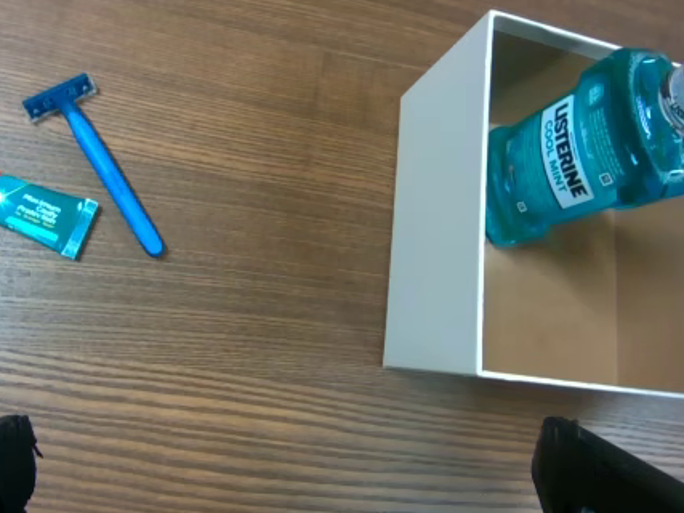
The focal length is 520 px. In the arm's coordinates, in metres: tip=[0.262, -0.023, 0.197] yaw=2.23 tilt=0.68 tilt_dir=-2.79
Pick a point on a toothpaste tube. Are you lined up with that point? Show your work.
Toothpaste tube: pixel (42, 214)
Where the gripper would land if lowered vertically: (198, 382)
Gap right in the picture ≈ -0.088 m
Gap up in the picture ≈ 0.090 m
Picture right, in the arm's axes = (cos(yaw), sin(yaw)) = (cos(2.23), sin(2.23)) = (-0.612, 0.790)
Picture up, in the arm's axes = (-sin(yaw), cos(yaw)) = (-0.790, -0.612)
Move = gap right × picture right + gap up × picture up = -0.088 × (-0.612, 0.790) + 0.090 × (-0.790, -0.612) = (-0.017, -0.125) m
Target = tip + move = (0.262, -0.023) + (-0.017, -0.125) = (0.245, -0.148) m
Distance to move = √((-0.017)² + (-0.125)²) = 0.126 m
Lined up (within 0.02 m)? 0.126 ≥ 0.02, so no
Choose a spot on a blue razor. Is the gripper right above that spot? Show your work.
Blue razor: pixel (56, 101)
Where the gripper would land if lowered vertically: (198, 382)
Gap right in the picture ≈ -0.087 m
Gap up in the picture ≈ 0.156 m
Picture right, in the arm's axes = (cos(yaw), sin(yaw)) = (cos(2.23), sin(2.23)) = (-0.612, 0.790)
Picture up, in the arm's axes = (-sin(yaw), cos(yaw)) = (-0.790, -0.612)
Move = gap right × picture right + gap up × picture up = -0.087 × (-0.612, 0.790) + 0.156 × (-0.790, -0.612) = (-0.070, -0.164) m
Target = tip + move = (0.262, -0.023) + (-0.070, -0.164) = (0.192, -0.187) m
Distance to move = √((-0.070)² + (-0.164)²) = 0.178 m
Lined up (within 0.02 m)? 0.178 ≥ 0.02, so no
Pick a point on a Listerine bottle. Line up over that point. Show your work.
Listerine bottle: pixel (598, 154)
Where the gripper would land if lowered vertically: (198, 382)
Gap right in the picture ≈ 0.178 m
Gap up in the picture ≈ 0.112 m
Picture right, in the arm's axes = (cos(yaw), sin(yaw)) = (cos(2.23), sin(2.23)) = (-0.612, 0.790)
Picture up, in the arm's axes = (-sin(yaw), cos(yaw)) = (-0.790, -0.612)
Move = gap right × picture right + gap up × picture up = 0.178 × (-0.612, 0.790) + 0.112 × (-0.790, -0.612) = (-0.197, 0.072) m
Target = tip + move = (0.262, -0.023) + (-0.197, 0.072) = (0.065, 0.049) m
Distance to move = √((-0.197)² + 0.072²) = 0.210 m
Lined up before the move (within 0.02 m)? 0.210 ≥ 0.02, so no
